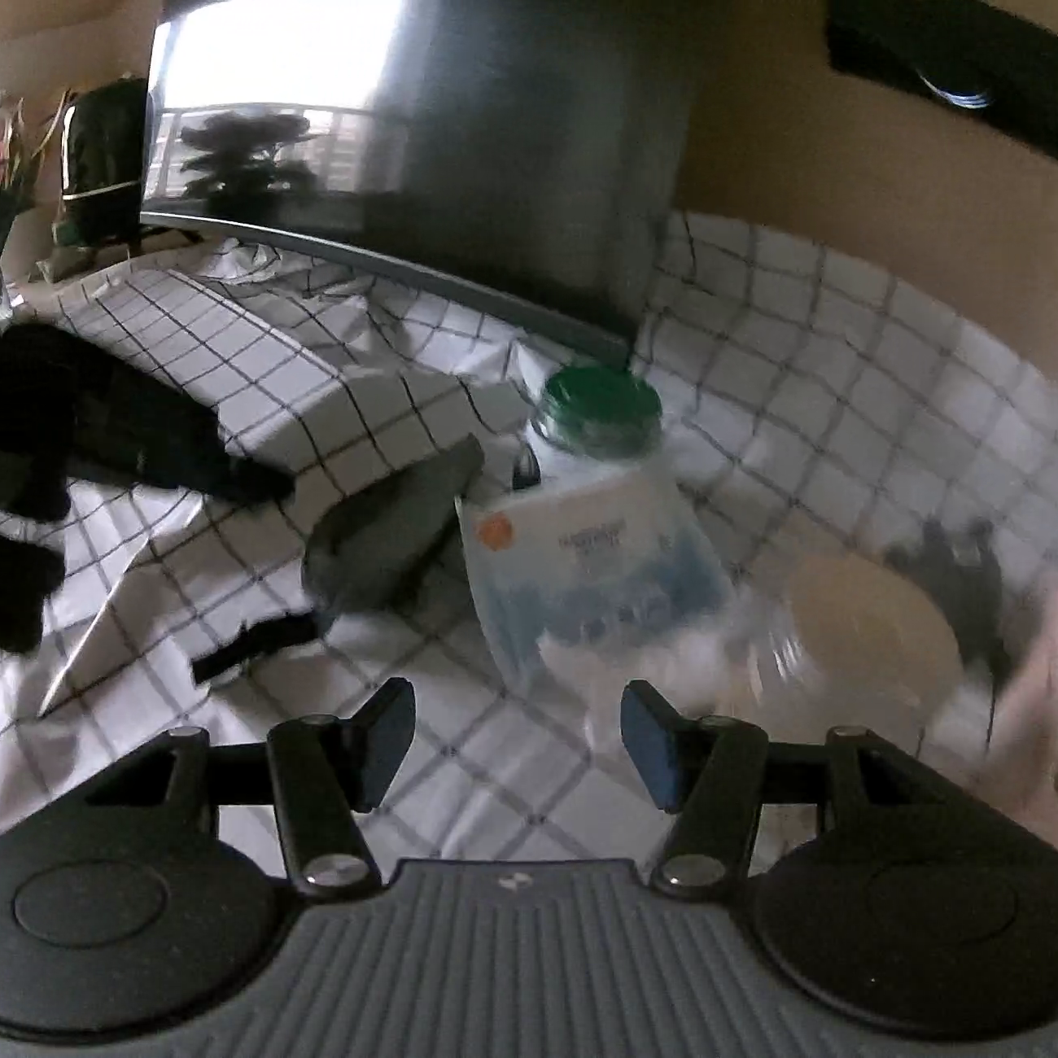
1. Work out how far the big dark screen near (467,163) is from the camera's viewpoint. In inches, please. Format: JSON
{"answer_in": 12.8}
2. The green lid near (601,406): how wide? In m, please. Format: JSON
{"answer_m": 0.065}
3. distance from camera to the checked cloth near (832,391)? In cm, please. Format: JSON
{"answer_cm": 34.6}
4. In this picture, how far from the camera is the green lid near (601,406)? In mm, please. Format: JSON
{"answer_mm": 306}
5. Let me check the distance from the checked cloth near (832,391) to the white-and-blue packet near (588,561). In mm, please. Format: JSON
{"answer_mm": 211}
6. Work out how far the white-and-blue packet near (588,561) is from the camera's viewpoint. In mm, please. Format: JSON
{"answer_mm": 282}
